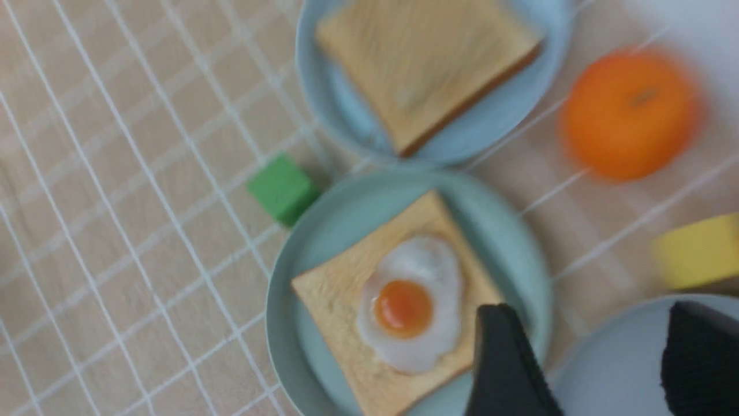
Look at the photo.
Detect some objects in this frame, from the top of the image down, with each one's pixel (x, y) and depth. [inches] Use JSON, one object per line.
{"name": "bread slice", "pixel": [419, 65], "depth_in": 13.8}
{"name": "orange fruit", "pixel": [628, 115], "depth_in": 11.7}
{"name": "light blue plate", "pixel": [345, 116], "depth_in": 15.2}
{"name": "green block", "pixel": [284, 190], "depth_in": 13.9}
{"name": "yellow block", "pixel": [704, 252], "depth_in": 12.0}
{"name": "bread slice", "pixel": [330, 292], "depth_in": 14.0}
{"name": "fried egg", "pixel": [409, 312], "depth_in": 13.2}
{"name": "light blue plate", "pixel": [306, 368], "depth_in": 14.2}
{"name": "white plate", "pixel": [615, 371], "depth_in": 13.0}

